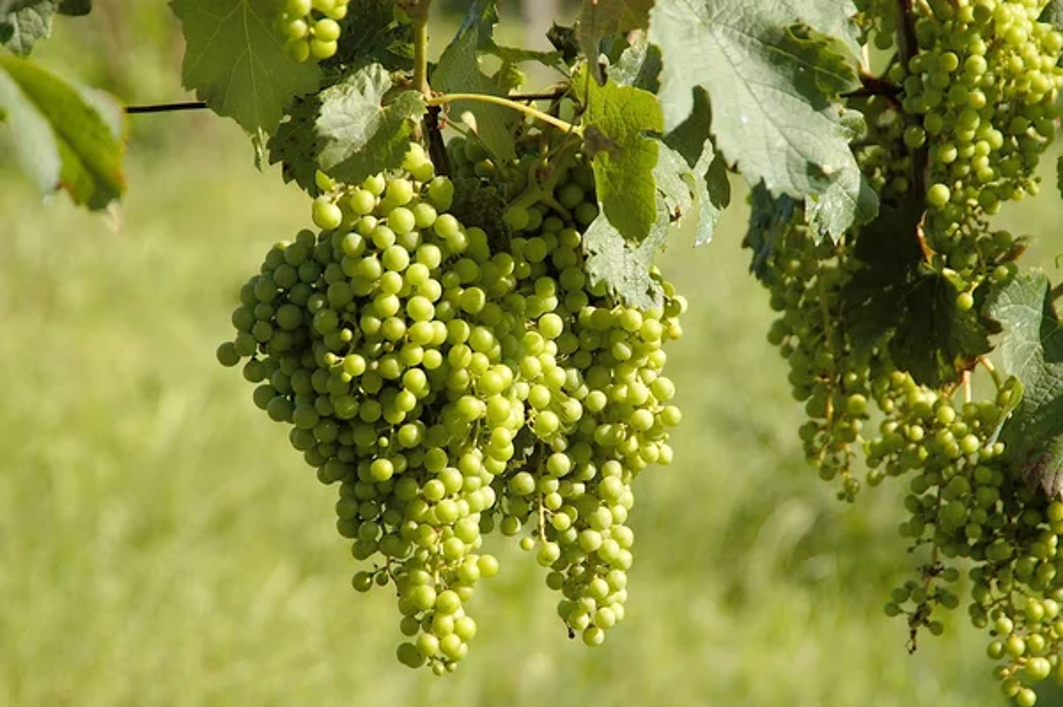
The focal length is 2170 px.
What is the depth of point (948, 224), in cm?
101.5
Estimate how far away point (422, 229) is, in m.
0.881
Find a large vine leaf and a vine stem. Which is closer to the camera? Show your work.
Large vine leaf: at (907, 303), depth ≈ 104.8 cm
Vine stem: at (507, 105), depth ≈ 89.4 cm
Compare the depths: 89.4 < 104.8
Answer: vine stem
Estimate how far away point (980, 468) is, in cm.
100.6
